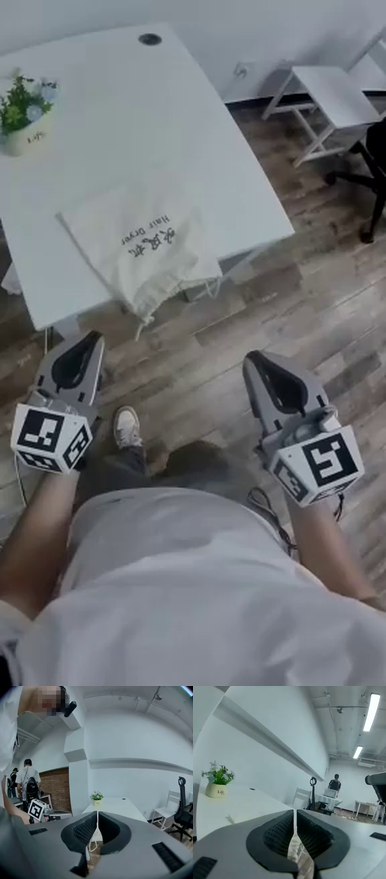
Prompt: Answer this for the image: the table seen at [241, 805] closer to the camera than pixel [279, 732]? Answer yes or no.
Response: Yes

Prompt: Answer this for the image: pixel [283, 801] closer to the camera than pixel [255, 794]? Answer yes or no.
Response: No

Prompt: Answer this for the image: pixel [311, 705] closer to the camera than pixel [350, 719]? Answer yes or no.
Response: Yes

